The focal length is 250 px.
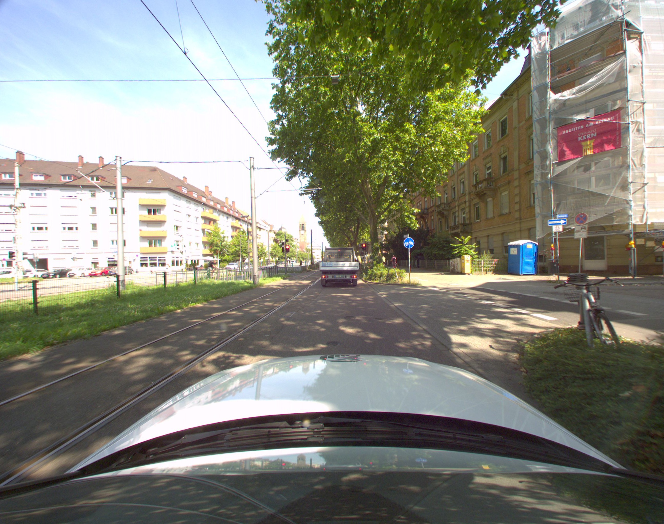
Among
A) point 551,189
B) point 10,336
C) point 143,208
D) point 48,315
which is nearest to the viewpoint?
point 10,336

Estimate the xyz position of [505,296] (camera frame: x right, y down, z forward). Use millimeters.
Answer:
(5911, 1256, 8684)

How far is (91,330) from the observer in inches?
217

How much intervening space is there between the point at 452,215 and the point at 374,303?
1139 inches

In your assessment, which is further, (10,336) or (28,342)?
(10,336)

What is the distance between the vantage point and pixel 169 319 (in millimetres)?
6643

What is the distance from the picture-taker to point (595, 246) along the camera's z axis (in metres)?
16.1

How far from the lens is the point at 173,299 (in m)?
9.69

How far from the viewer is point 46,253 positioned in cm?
4200

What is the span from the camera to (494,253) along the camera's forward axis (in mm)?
24974

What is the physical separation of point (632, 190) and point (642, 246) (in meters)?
3.26

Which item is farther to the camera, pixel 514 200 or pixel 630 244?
pixel 514 200

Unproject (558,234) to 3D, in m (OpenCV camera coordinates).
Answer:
(13.45, -1.56, 15.04)

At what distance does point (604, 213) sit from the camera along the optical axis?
50.9ft

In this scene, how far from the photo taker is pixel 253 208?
14.8m

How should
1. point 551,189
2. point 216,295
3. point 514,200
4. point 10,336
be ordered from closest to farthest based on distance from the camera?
point 10,336, point 216,295, point 551,189, point 514,200

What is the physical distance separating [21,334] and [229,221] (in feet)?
238

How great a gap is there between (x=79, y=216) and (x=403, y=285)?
187 ft

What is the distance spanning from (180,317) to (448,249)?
21.9m

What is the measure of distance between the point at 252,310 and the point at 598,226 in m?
21.3

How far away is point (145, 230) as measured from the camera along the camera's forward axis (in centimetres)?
4507

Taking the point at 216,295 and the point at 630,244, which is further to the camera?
the point at 630,244

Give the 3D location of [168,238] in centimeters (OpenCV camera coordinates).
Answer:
(-3108, -406, 4604)
